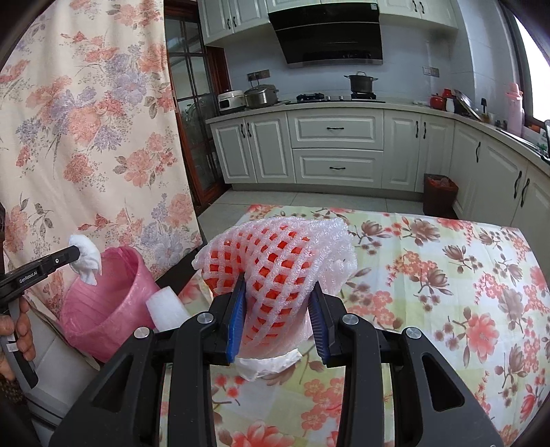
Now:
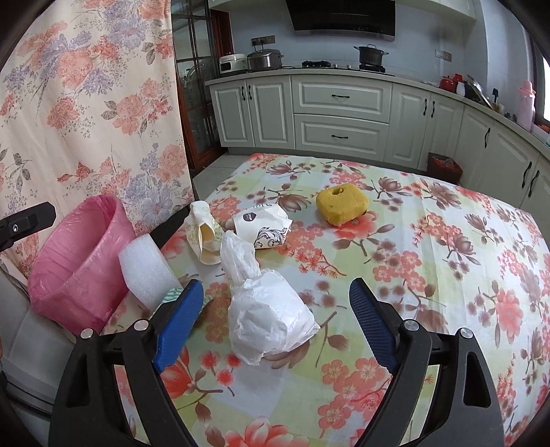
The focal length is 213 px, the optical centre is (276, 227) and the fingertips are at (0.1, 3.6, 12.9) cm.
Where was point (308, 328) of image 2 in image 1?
[291, 355]
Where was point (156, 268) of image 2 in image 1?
[178, 313]
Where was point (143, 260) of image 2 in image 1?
[167, 307]
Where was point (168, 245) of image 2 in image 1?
[184, 292]
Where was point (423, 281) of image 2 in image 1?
[392, 315]
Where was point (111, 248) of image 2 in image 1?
[138, 296]
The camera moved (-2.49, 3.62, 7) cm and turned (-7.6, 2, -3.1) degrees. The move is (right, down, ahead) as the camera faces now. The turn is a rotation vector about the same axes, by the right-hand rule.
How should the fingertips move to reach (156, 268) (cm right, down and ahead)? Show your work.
In image 1: (178, 313)
Lens distortion: too large to triangulate
Depth ≈ 19.5 cm
Right of the camera ≈ -12.6 cm
Down from the camera ≈ 4.3 cm
From the fingertips = (right, down, depth) − fingertips = (-12.6, 4.3, 19.5) − (0.1, 3.6, 12.9) = (-12.7, 0.7, 6.6) cm
Between the fingers? no
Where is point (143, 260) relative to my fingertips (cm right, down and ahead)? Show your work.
In image 1: (167, 307)
Lens distortion: large, but it mostly cancels out here
Without the rotation = (167, 307) rotated by (7.6, -2, 3.1) degrees = (158, 271)
Parallax in x = 158 − 143 = 15 px
Pixels from centre = 158 − 276 = -118 px
Depth = (focal length × move right − pixels from centre × move ahead) / parallax = (213 × (-2.49) − (-118) × 7) / 15 = (-530.37 − (-826)) / 15 = 295.63 / 15 = 19.7 cm
Right of the camera ≈ -14.4 cm
Down from the camera ≈ 3.6 cm
From the fingertips = (right, down, depth) − fingertips = (-14.4, 3.6, 19.7) − (0.1, 3.6, 12.9) = (-14.5, 0.0, 6.8) cm
Between the fingers? no
